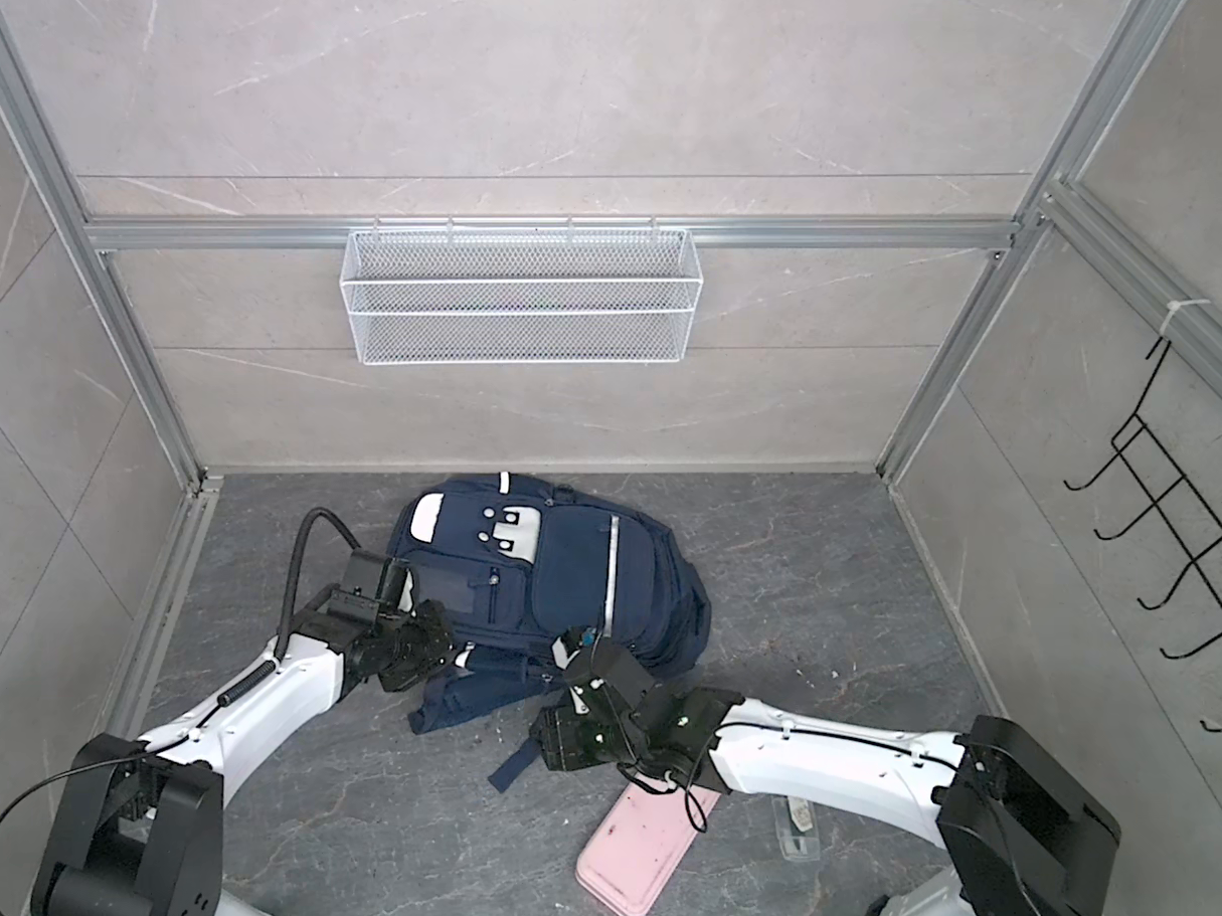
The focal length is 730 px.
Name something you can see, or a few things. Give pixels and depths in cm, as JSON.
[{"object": "white wire mesh basket", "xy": [406, 309], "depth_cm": 95.6}, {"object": "aluminium frame rails", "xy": [1081, 215], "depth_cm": 83.3}]
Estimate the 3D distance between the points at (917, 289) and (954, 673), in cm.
53.2
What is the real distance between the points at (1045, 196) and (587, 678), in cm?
82.5
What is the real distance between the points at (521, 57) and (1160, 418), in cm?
78.2
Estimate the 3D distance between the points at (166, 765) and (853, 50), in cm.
95.5
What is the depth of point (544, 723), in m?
0.783
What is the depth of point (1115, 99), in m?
0.812
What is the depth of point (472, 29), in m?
0.770
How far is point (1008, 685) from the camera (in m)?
1.016
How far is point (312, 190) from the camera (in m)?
0.908
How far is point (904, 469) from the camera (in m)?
1.246
